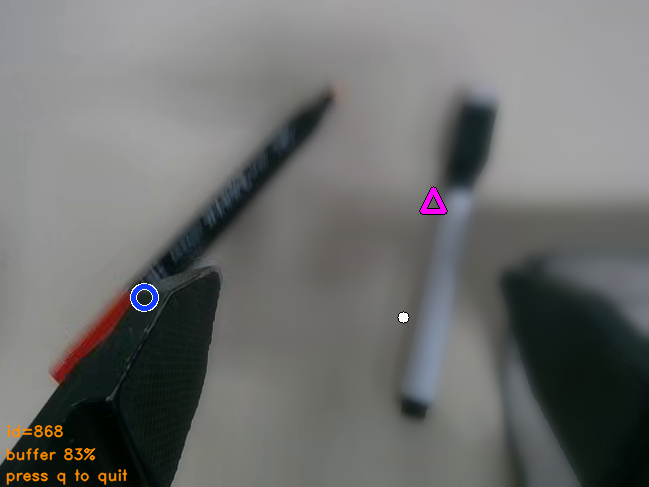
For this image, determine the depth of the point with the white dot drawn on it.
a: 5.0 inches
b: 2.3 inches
a
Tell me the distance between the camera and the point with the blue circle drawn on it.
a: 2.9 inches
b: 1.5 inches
a
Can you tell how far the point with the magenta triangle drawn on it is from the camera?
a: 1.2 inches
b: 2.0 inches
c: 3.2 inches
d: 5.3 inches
d
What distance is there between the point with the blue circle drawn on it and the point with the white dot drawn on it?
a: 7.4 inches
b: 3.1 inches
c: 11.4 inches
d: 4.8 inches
b
